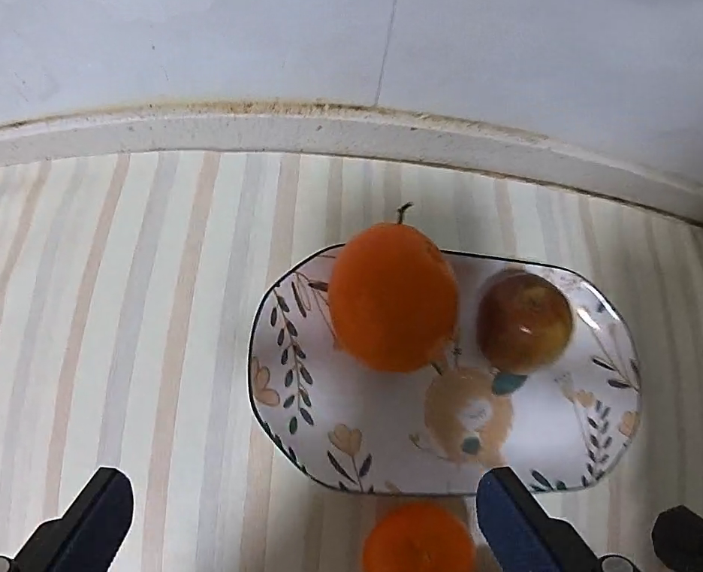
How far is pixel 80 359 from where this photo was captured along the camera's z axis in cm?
27.2

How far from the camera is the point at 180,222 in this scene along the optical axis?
1.063ft

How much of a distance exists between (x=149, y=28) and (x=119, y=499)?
11.22 inches

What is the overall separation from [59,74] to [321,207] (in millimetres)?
230

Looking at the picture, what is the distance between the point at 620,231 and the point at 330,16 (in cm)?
30.4

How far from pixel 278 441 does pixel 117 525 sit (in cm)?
15.5

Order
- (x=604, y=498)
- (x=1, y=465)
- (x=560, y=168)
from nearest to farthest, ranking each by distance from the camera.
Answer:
1. (x=1, y=465)
2. (x=604, y=498)
3. (x=560, y=168)

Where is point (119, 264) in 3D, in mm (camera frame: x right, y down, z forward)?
(-167, -19, 305)

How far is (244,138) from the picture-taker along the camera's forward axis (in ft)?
1.124

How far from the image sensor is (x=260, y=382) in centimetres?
25.6

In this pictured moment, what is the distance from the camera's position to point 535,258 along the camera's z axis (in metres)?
0.345

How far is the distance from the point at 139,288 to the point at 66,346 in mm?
68

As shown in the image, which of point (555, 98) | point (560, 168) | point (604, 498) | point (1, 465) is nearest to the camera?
point (1, 465)

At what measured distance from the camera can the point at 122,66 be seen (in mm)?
277

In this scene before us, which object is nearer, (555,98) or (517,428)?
(517,428)

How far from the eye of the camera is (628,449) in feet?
0.952

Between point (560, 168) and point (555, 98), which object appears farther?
point (560, 168)

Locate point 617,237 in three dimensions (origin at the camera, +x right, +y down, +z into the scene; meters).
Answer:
(0.242, -0.050, 0.368)

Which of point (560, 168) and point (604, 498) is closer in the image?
point (604, 498)

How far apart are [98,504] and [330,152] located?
1.053 ft

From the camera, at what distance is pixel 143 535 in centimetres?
23.2

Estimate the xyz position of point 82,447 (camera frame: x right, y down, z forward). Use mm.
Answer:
(-174, 102, 249)

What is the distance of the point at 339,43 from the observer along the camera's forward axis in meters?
0.276
